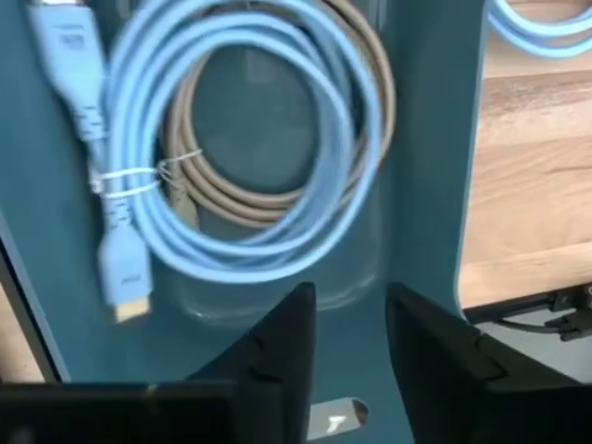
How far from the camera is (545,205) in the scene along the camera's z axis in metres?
0.308

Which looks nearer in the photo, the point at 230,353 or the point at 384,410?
the point at 230,353

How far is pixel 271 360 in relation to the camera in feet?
0.212

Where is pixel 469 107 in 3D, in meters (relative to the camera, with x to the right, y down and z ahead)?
(0.084, -0.055, 0.190)

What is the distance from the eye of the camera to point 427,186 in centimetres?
23.6

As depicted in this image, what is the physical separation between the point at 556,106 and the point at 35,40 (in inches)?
12.38

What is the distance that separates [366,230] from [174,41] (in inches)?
6.77

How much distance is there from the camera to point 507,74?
0.261 m

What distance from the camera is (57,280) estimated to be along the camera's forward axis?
168 millimetres

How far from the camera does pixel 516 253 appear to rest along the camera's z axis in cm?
32.2

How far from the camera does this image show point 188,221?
0.248 meters

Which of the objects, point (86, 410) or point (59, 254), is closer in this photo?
point (86, 410)

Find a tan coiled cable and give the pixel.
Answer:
[283, 202]

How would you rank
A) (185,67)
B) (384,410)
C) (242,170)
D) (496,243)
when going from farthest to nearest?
(496,243), (242,170), (384,410), (185,67)

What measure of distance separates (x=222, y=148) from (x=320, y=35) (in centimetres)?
8.7

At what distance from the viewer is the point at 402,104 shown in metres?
0.245

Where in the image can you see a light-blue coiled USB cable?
(247, 234)

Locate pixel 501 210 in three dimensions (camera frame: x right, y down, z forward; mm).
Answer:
(159, -9, 303)

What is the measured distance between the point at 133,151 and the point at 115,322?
91 millimetres
